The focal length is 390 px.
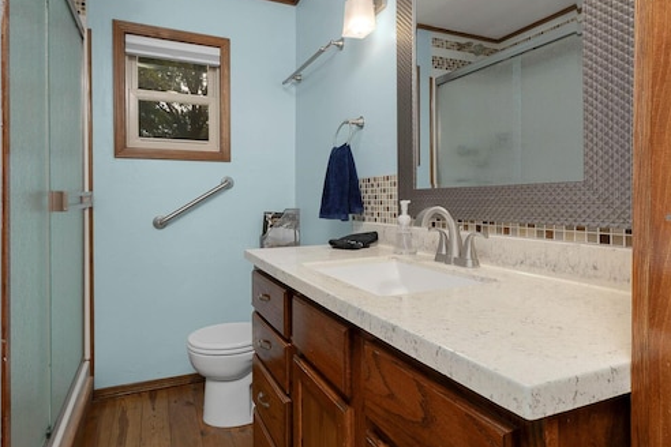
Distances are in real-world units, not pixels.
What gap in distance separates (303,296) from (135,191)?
4.79 feet

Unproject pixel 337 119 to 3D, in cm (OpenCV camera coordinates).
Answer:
(1, -51, 189)

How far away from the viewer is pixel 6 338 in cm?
88

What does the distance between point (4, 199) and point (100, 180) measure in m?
1.19

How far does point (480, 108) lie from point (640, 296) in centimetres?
83

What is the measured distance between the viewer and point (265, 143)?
2.31 meters

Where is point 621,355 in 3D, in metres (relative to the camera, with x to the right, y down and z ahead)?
(0.34, 0.16, 0.50)

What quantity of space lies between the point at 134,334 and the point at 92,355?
8.3 inches

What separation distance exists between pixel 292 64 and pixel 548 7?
1690 millimetres

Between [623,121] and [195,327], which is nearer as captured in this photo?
[623,121]

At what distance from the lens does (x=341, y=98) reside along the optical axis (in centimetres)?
185

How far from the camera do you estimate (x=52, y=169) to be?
1.33 metres

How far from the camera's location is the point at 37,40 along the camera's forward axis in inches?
45.5

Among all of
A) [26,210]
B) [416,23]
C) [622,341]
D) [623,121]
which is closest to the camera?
[622,341]

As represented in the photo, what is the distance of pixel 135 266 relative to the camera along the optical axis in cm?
205

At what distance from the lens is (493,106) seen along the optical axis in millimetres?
1124

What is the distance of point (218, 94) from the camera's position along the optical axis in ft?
7.32

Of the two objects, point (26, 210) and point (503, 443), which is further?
point (26, 210)

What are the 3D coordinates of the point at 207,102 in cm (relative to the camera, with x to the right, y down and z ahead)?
(-75, -71, 222)

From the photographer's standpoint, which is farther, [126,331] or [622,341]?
[126,331]

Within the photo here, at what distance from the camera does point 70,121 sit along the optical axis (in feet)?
5.32

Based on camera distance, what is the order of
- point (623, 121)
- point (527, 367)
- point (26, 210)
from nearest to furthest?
point (527, 367) < point (623, 121) < point (26, 210)

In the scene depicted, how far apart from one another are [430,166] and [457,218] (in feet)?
0.71
